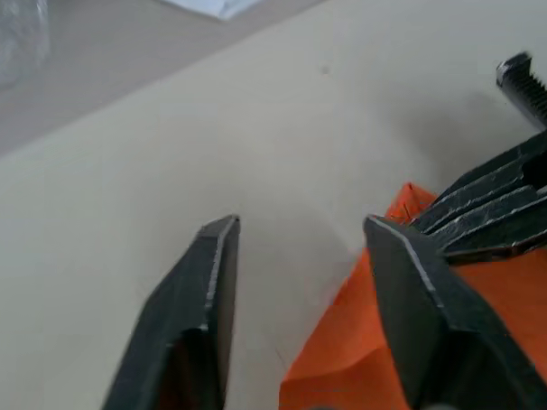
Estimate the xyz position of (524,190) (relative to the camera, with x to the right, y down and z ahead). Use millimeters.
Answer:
(81, -5, 113)

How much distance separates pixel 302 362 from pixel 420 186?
0.097 m

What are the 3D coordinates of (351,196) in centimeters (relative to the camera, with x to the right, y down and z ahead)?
(3.8, -0.4, 17.2)

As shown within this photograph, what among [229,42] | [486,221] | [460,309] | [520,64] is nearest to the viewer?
[460,309]

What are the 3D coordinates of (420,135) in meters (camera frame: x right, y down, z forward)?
(0.078, -0.037, 0.187)

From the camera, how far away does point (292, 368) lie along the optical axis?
0.129 m

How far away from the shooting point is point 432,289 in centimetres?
6.4

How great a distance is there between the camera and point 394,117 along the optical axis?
0.198m

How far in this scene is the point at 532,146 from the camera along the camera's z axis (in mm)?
125

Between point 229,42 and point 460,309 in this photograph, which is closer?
point 460,309

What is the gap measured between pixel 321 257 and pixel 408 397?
0.085 metres

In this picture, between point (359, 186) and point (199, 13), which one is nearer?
point (359, 186)

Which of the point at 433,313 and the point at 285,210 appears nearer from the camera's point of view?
the point at 433,313

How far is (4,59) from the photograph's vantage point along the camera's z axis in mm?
269

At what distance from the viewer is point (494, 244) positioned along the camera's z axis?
0.112m

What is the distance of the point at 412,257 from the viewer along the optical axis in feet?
0.233

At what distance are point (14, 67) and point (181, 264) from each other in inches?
11.29

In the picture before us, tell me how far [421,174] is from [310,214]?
0.058m

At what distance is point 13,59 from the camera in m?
0.266

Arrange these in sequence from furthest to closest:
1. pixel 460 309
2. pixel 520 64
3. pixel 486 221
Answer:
pixel 520 64 → pixel 486 221 → pixel 460 309

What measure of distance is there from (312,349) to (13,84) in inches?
12.36

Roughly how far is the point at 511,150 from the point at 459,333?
0.326 feet

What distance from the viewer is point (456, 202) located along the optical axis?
0.127 meters
